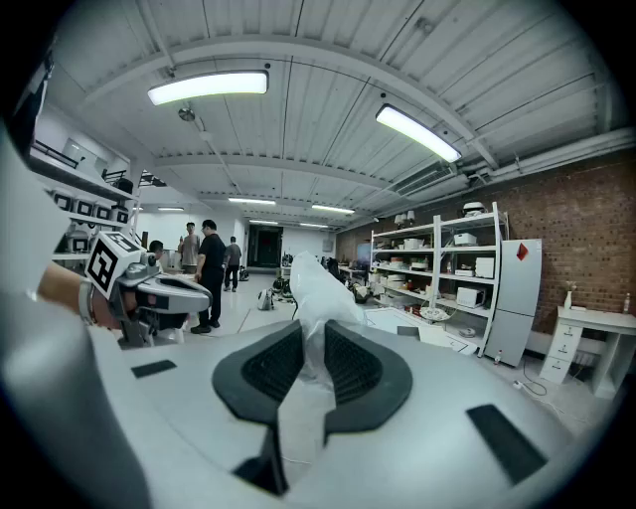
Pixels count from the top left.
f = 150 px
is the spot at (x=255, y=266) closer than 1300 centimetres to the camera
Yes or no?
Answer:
yes
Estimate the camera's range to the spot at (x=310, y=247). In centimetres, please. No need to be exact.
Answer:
586 centimetres
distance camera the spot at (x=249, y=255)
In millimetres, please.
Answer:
5704 millimetres
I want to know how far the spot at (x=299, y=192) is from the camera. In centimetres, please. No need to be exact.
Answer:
389 centimetres
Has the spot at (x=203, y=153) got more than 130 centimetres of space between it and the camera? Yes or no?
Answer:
yes
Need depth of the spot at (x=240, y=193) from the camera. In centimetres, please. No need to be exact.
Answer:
395 centimetres
